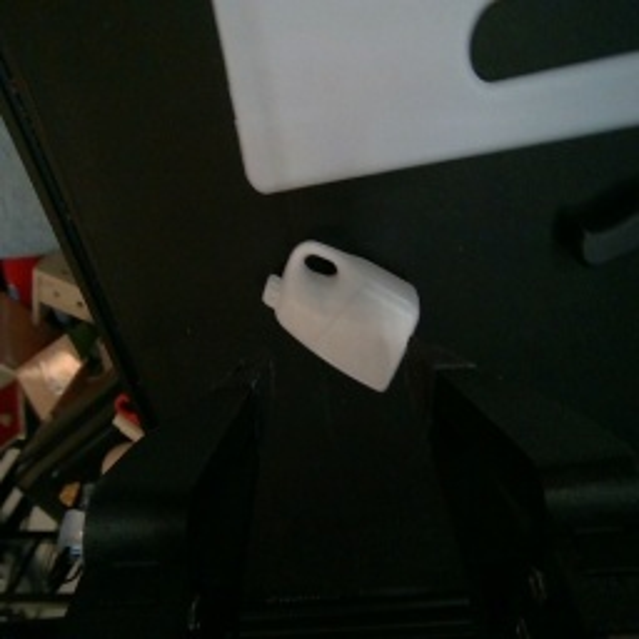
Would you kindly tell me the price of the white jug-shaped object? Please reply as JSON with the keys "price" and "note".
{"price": null, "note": "I'm afraid the price can't be told from the photo."}
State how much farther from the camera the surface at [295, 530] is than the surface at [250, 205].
9.0 centimetres.
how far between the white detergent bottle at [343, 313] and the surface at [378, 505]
13.3 centimetres.
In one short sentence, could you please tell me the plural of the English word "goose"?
The plural of "goose" is "geese".
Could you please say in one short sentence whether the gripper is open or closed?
The gripper is open, with a wide gap between its two dark jaws.
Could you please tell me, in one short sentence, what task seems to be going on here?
The gripper seems to be about to pick up a small white jug-shaped object from a dark surface.
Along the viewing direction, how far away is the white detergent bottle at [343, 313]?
18.2 centimetres.
